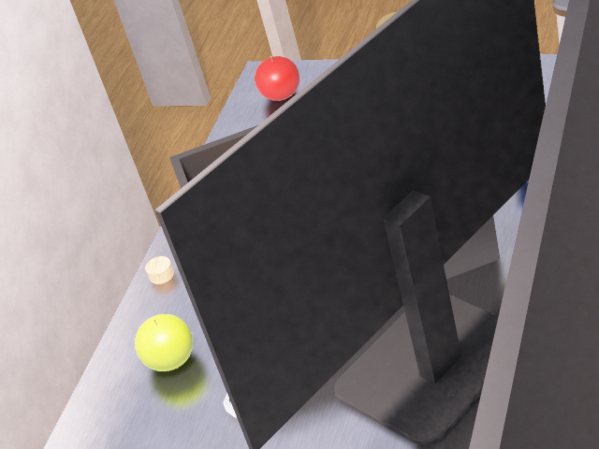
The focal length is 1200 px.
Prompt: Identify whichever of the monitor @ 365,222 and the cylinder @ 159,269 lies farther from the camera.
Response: cylinder

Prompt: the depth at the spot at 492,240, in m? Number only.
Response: 1.64

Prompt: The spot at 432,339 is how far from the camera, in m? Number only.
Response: 1.47

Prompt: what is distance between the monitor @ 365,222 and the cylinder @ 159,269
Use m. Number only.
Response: 0.53

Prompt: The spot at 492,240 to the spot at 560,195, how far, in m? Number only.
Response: 0.62

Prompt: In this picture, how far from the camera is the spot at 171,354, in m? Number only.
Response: 1.60

